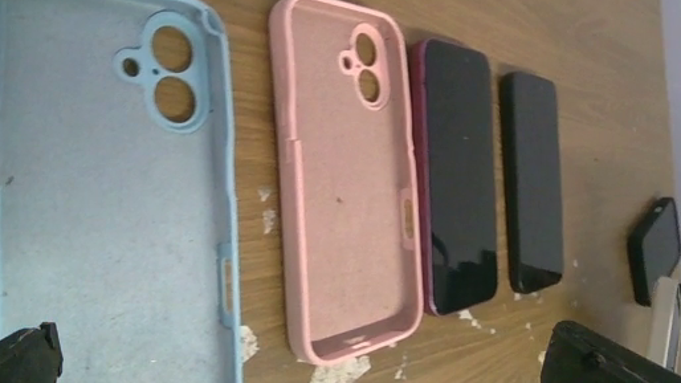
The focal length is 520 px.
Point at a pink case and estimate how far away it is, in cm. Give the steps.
Location: (351, 239)
Edge pixels: (337, 1), (358, 354)
Span in the image = √((358 − 337)² + (354 − 1)²) = 354 px
Real span ≈ 15.0 cm
Depth = focal length × real span ÷ span in the image = 520 × 15.0 ÷ 354 = 22.0 cm
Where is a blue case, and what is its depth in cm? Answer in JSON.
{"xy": [109, 212], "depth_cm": 15.7}
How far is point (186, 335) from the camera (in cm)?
17.1
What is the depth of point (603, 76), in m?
0.488
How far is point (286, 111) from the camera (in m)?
0.201
